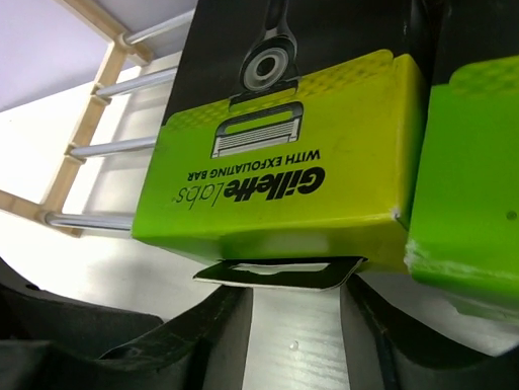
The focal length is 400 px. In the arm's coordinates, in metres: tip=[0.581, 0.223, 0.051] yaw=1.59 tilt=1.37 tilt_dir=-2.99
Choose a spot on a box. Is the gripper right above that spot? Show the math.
Box: at (517, 221)
Spot straight below the gripper: (288, 274)
Offset right in the picture ≈ 0.078 m
Offset up in the picture ≈ -0.016 m, after correcting for the viewing angle (in raw pixels, the point is above the landing spot)
Picture right, in the arm's axes = (cos(yaw), sin(yaw)) = (cos(1.59), sin(1.59)) = (-0.019, 1.000)
Picture up, in the arm's axes = (-sin(yaw), cos(yaw)) = (-1.000, -0.019)
Move = offset right × picture right + offset up × picture up = 0.078 × (-0.019, 1.000) + (-0.016) × (-1.000, -0.019) = (0.015, 0.078) m
Target = tip + move = (0.581, 0.223) + (0.015, 0.078) = (0.596, 0.301) m
Length of the move = √(0.015² + 0.078²) = 0.079 m
Lined up (within 0.02 m)? 0.079 ≥ 0.02, so no
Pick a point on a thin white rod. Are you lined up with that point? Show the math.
Thin white rod: at (182, 18)
Spot straight below the gripper: (288, 274)
Offset right in the picture ≈ -0.109 m
Offset up in the picture ≈ 0.236 m
Picture right, in the arm's axes = (cos(yaw), sin(yaw)) = (cos(1.59), sin(1.59)) = (-0.019, 1.000)
Picture up, in the arm's axes = (-sin(yaw), cos(yaw)) = (-1.000, -0.019)
Move = offset right × picture right + offset up × picture up = -0.109 × (-0.019, 1.000) + 0.236 × (-1.000, -0.019) = (-0.234, -0.113) m
Target = tip + move = (0.581, 0.223) + (-0.234, -0.113) = (0.347, 0.110) m
Length of the move = √((-0.234)² + (-0.113)²) = 0.260 m
Lined up (within 0.02 m)? 0.260 ≥ 0.02, so no
